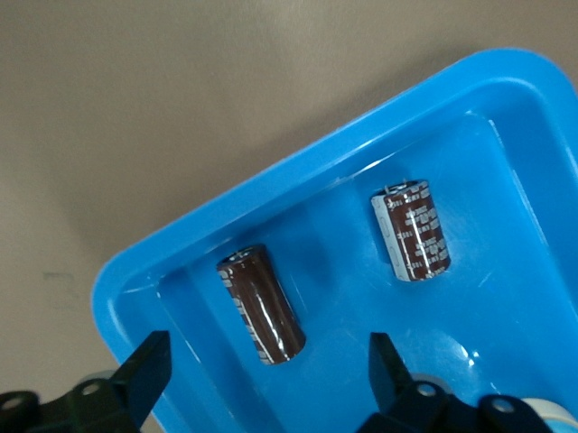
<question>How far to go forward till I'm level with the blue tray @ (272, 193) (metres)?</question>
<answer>The blue tray @ (272, 193) is 0.011 m ahead.</answer>
